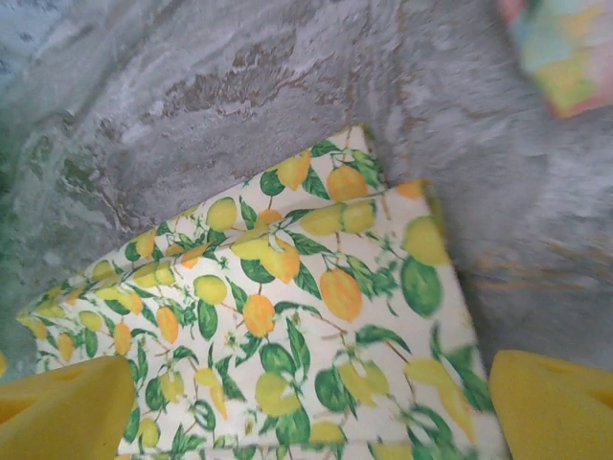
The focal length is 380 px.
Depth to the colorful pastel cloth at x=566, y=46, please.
110mm

